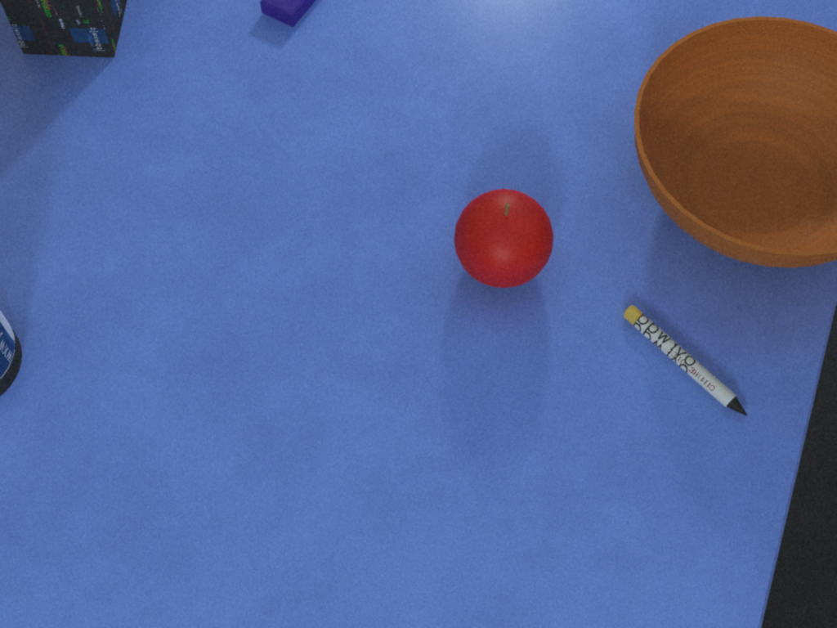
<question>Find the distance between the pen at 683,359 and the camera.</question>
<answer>Approx. 29.0 inches.</answer>
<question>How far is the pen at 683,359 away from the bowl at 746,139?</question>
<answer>Approx. 7.1 inches.</answer>
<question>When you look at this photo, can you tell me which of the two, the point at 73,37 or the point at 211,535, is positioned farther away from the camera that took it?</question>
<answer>The point at 73,37.</answer>
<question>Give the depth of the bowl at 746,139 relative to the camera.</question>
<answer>Approx. 32.3 inches.</answer>
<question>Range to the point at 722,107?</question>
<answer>Approx. 32.3 inches.</answer>
